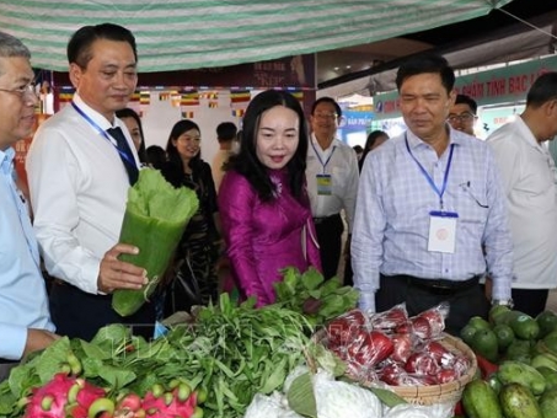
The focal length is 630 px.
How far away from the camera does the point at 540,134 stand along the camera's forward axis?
359 centimetres

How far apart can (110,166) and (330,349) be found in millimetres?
1098

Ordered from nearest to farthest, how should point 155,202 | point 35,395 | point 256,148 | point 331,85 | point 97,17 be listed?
point 35,395 < point 155,202 < point 256,148 < point 97,17 < point 331,85

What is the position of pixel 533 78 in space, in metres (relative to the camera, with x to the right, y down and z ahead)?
(3.48, -1.80, 8.84)

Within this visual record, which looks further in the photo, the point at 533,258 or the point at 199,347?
the point at 533,258

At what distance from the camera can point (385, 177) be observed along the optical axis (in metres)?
2.77

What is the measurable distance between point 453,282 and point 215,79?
402 centimetres

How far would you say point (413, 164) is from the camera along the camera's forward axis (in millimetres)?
2745

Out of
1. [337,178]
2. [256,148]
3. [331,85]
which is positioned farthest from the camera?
[331,85]

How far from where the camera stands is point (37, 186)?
212 cm

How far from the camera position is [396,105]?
41.6 ft

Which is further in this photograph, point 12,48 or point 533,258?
point 533,258

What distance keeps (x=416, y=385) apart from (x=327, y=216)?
134 inches

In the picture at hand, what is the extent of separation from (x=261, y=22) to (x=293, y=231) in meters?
1.34

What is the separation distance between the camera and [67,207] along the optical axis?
210cm

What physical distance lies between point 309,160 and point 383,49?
1005 centimetres

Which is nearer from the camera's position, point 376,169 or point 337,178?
point 376,169

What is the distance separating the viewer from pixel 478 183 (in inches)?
108

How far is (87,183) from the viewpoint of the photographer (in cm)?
218

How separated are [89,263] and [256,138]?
912mm

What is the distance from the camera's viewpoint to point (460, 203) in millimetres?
2709

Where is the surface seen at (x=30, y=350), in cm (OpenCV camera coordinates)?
(-65, 37, 164)

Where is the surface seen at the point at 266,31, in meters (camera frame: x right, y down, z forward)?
(-0.07, -1.00, 3.54)
